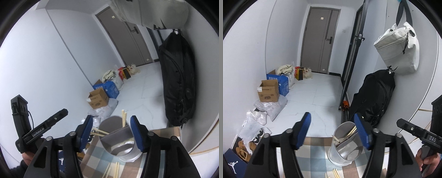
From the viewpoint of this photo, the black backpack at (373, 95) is 42.1 cm away.
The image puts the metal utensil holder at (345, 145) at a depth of 25.6 cm.
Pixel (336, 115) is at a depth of 110.4 cm.
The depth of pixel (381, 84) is 39.2 cm.
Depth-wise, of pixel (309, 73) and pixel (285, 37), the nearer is pixel (285, 37).
